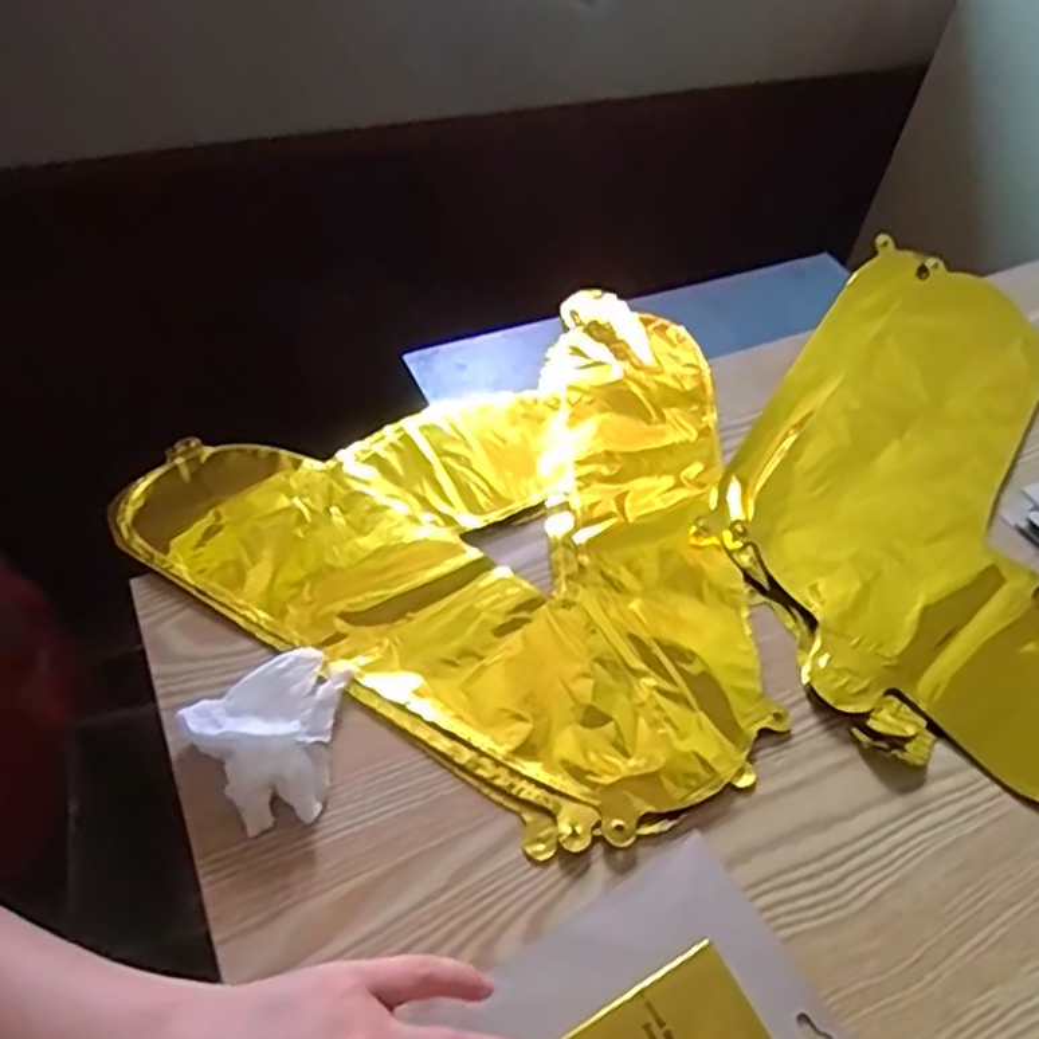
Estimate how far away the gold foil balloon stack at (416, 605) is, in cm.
53.2
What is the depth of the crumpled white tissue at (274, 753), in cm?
40.4
